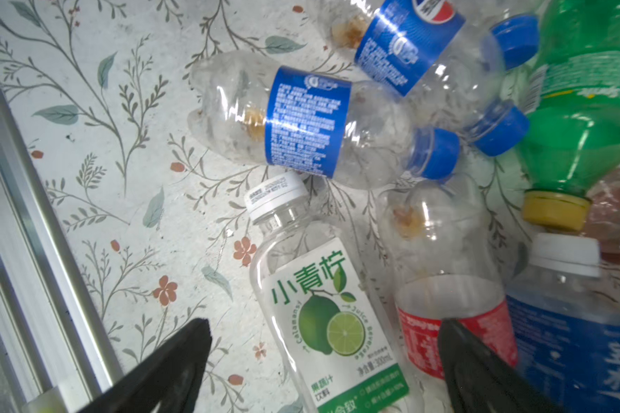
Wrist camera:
Query: To pass between the pink-labelled bottle at (432, 218) and the blue-labelled bottle at (277, 115) without going around either, which side of the pink-labelled bottle at (432, 218) should the fingers skim past, right or left?
Result: left
Query: Moving the green bottle at (589, 101) away from the photo's centre by pushing: which side is the pusher on, left or right?
Result: left
Query: Would a robot that believes the green bottle at (589, 101) is further left than the blue-labelled bottle at (277, 115) in this view be mistaken?
Result: yes
